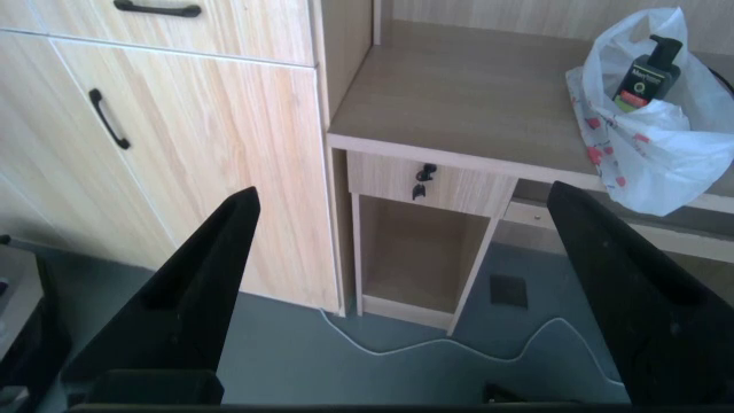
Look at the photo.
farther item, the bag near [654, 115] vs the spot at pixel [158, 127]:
the spot at pixel [158, 127]
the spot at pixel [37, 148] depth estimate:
788 millimeters
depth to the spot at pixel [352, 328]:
1093 millimeters
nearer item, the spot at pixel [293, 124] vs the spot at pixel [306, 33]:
the spot at pixel [306, 33]
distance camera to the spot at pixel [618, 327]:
95 millimeters
